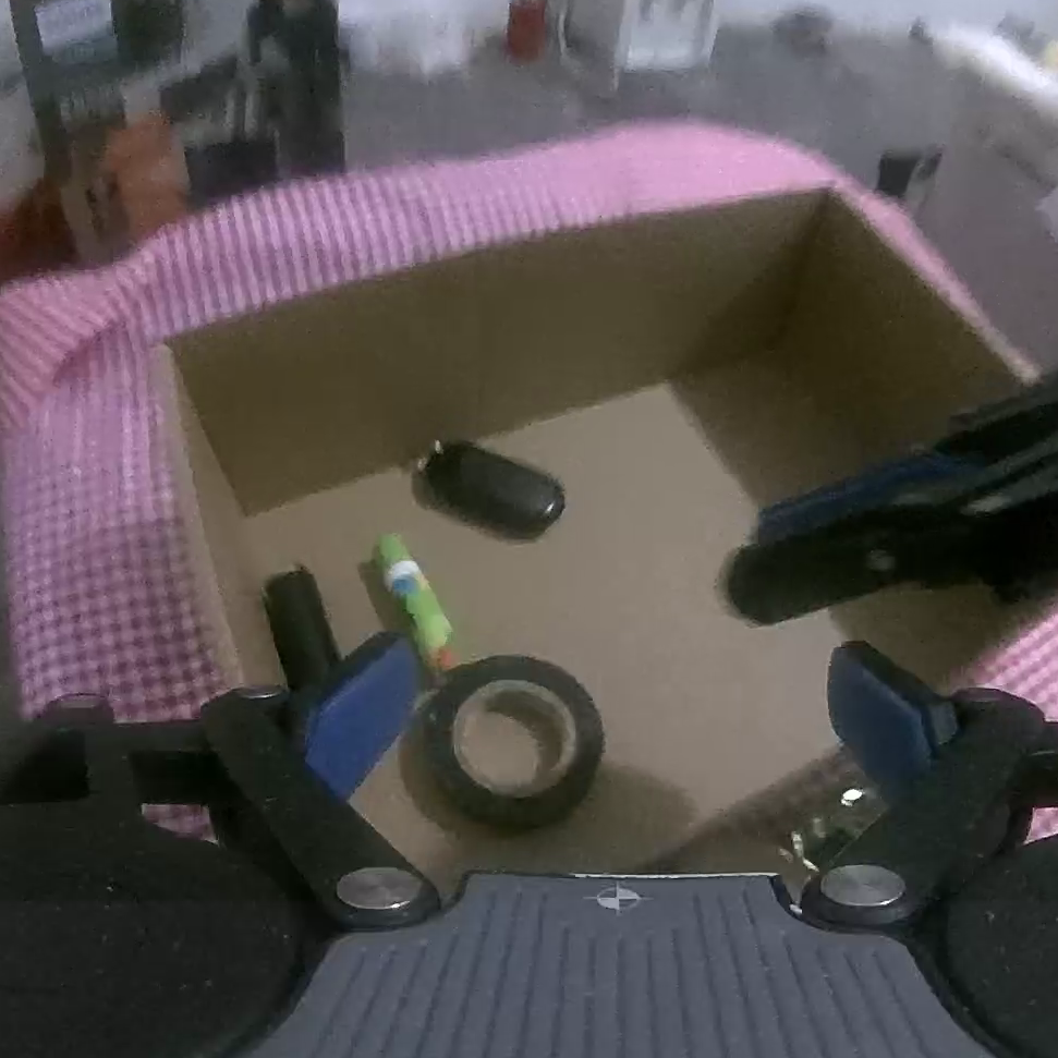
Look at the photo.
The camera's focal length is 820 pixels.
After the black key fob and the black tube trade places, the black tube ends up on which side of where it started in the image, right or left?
right
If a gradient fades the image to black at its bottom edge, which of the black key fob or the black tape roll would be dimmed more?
the black tape roll
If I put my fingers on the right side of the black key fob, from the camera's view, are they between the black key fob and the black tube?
no
